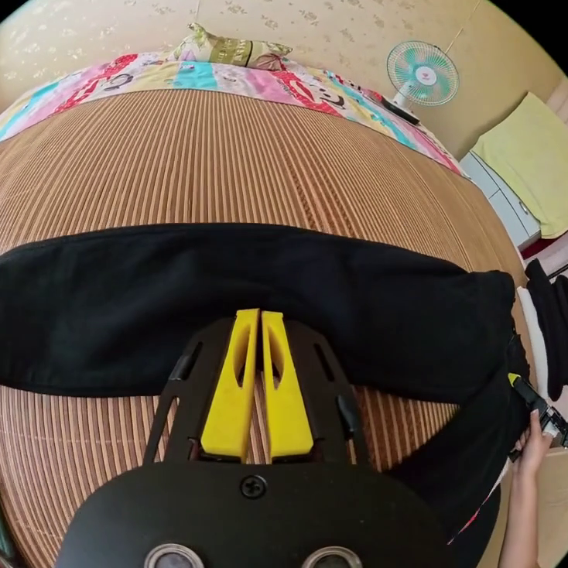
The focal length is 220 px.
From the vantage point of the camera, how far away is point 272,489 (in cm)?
3.8

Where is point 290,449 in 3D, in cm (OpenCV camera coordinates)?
(0.3, 5.0, 5.5)

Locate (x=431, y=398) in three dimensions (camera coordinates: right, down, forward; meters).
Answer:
(0.159, 0.113, 0.180)

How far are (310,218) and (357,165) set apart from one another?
0.658 feet

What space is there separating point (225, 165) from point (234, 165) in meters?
0.011

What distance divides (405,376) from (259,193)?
240mm

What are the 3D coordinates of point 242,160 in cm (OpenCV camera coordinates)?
(-4.9, -15.9, 25.6)

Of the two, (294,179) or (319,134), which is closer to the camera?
(294,179)

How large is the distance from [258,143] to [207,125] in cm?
8.8

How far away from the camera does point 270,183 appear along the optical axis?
249mm

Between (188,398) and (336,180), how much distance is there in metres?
0.321

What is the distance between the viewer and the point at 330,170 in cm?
30.8

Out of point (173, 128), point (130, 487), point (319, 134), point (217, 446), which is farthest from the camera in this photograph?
point (319, 134)

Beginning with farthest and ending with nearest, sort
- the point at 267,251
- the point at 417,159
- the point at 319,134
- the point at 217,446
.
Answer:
1. the point at 417,159
2. the point at 319,134
3. the point at 267,251
4. the point at 217,446

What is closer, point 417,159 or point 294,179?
point 294,179

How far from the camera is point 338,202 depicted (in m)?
0.273

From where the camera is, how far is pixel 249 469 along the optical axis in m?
0.042

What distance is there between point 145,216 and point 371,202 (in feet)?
0.954

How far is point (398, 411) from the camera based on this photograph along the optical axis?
0.165 metres

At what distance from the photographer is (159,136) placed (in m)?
0.237

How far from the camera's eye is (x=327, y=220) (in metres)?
0.249

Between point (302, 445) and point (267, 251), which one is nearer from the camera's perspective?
point (302, 445)

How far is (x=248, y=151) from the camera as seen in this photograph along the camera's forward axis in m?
0.271
